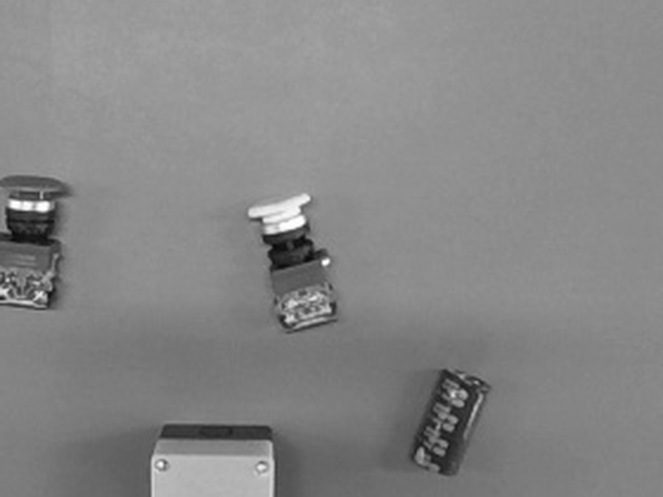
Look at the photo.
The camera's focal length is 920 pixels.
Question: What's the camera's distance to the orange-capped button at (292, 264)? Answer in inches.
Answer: 21.8 in

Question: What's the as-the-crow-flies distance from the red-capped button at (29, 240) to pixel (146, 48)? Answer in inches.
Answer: 5.4 in

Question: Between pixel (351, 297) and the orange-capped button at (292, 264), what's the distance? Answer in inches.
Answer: 2.0 in

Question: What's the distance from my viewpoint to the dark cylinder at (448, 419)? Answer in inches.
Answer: 22.4 in

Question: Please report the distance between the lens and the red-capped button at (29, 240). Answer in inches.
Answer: 21.4 in

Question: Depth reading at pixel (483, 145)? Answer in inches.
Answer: 22.8 in

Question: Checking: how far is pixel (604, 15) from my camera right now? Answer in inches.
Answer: 22.6 in

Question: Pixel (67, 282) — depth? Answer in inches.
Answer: 22.3 in

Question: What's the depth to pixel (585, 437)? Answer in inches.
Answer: 23.8 in

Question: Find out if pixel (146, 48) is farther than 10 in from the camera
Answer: yes

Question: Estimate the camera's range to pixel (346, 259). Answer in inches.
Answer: 22.8 in

